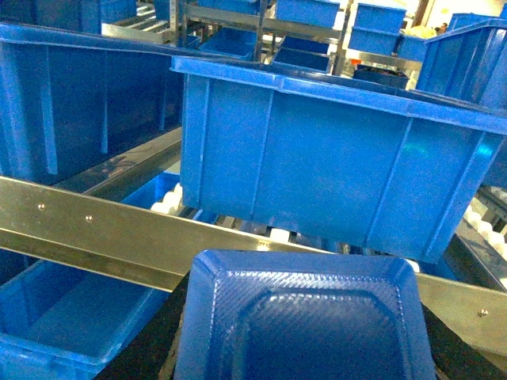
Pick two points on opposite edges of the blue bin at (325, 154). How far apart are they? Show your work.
Physical size ≈ 31.5 cm
Edge pixels: (183, 123), (476, 188)
Apparent size = √((476 − 183)² + (188 − 123)²) = 300 px
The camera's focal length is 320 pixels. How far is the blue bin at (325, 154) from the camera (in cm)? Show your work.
Depth = focal length × physical size / apparent size = 320 × 31.5 / 300 = 33.6 cm
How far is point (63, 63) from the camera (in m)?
0.351
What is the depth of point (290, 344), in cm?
6.2
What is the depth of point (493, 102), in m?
0.697
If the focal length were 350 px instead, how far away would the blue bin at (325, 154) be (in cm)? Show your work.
Depth = focal length × physical size / apparent size = 350 × 31.5 / 300 = 36.8 cm
